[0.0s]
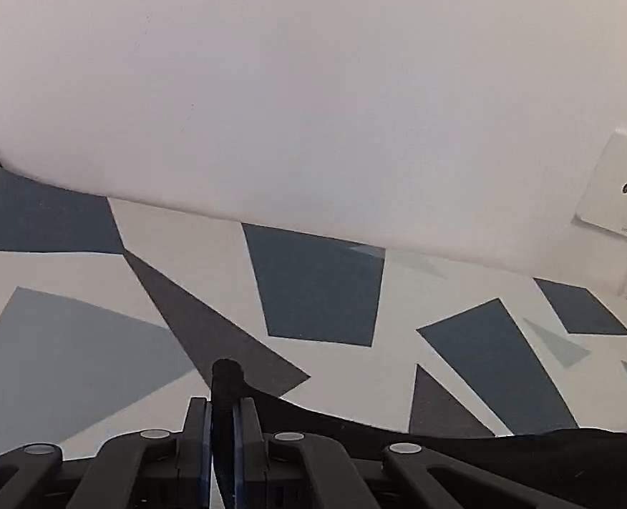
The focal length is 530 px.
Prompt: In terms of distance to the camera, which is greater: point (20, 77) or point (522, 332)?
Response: point (522, 332)

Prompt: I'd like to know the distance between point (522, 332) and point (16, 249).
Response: 34.5cm

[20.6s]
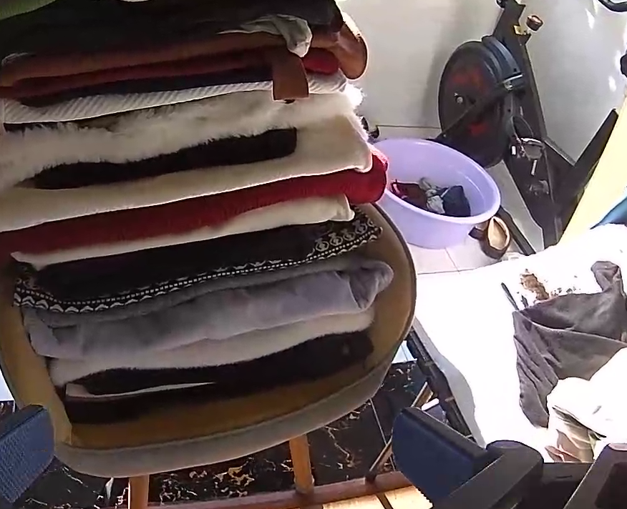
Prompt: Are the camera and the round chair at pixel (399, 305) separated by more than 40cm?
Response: yes

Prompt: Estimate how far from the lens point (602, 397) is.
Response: 59.1cm

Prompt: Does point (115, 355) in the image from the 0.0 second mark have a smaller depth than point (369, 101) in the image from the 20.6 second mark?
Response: yes

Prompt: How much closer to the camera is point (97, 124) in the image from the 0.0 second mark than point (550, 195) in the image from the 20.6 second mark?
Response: 119.8cm

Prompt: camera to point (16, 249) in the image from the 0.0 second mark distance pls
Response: 27.3cm

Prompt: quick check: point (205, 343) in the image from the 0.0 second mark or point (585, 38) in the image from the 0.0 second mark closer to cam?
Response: point (205, 343) in the image from the 0.0 second mark

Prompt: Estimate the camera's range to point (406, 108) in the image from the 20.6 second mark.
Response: 223.6cm

